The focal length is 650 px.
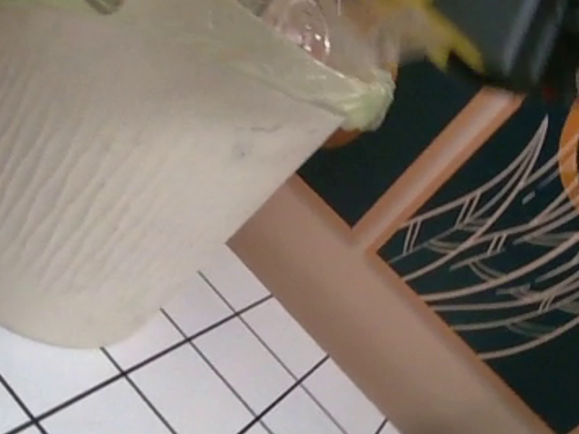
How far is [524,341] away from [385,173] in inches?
10.01

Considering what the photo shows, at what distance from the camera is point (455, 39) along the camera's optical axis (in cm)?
22.7

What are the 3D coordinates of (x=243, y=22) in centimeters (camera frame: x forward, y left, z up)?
(35.7, 2.5, 10.4)

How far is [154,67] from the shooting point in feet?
1.212

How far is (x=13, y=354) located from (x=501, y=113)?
55.4 centimetres

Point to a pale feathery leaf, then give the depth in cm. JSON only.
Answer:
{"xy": [486, 287], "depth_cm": 75.4}

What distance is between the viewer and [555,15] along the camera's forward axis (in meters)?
0.222

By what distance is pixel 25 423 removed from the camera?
0.424 m

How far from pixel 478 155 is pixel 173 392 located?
16.95 inches

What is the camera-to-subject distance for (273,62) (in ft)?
1.225

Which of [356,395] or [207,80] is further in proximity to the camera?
[356,395]

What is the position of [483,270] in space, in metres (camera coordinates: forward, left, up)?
(0.753, -0.225, -0.062)

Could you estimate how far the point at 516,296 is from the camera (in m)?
0.742

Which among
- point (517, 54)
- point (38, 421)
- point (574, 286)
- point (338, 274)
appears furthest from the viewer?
point (338, 274)

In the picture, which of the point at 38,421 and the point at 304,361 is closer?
the point at 38,421

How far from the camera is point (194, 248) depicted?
1.563ft

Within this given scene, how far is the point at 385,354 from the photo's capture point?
2.652ft

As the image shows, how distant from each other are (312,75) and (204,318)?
1.125 feet
